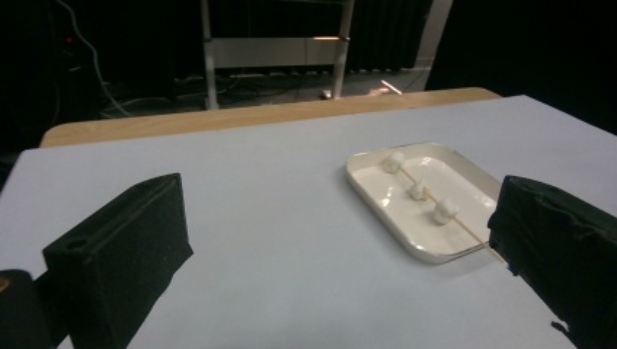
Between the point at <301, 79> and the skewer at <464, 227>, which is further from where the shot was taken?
point at <301, 79>
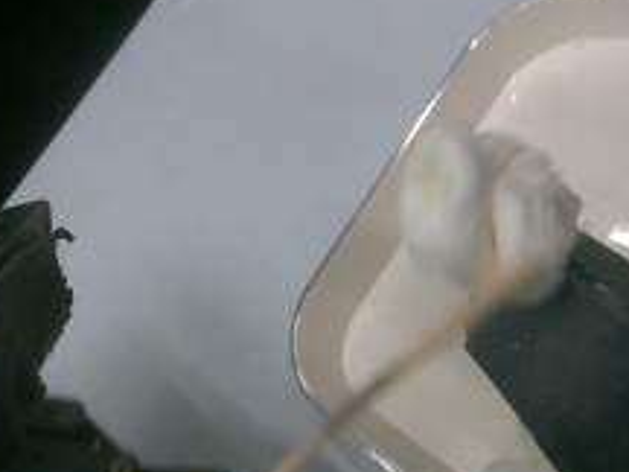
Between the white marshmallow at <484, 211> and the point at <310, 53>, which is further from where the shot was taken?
point at <310, 53>
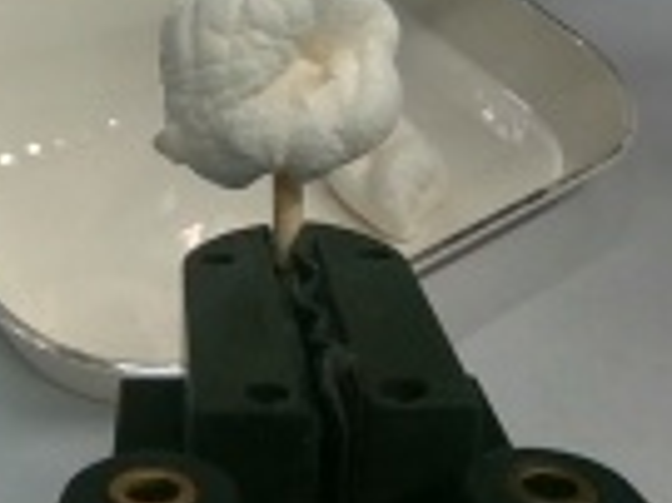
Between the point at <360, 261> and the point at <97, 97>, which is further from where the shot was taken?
point at <97, 97>
